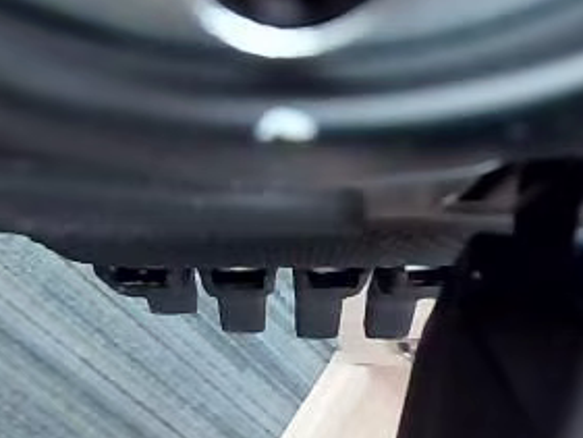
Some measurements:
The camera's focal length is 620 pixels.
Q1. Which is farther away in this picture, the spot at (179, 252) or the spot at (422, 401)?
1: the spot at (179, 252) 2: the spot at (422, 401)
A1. 1

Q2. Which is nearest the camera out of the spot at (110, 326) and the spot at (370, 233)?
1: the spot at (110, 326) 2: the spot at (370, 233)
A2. 2

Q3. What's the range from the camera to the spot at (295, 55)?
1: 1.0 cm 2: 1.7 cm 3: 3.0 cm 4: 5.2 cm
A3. 4

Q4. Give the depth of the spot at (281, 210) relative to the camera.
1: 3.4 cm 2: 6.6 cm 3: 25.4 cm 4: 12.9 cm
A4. 2

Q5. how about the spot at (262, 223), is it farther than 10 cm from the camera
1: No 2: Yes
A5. 1

